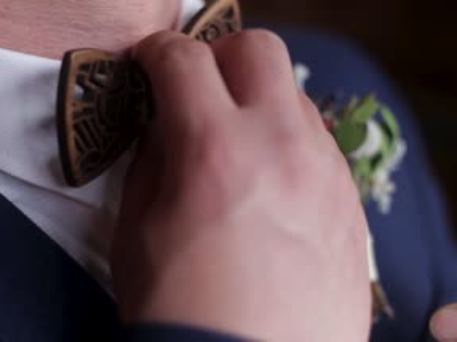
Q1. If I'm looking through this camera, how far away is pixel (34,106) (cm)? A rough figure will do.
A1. That's 58 centimetres.

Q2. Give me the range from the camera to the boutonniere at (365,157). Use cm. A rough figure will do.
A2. 68 centimetres.

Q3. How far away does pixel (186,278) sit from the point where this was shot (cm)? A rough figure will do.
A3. The camera is 53 centimetres from pixel (186,278).

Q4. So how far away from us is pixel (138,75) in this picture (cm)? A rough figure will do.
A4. I'd say 58 centimetres.

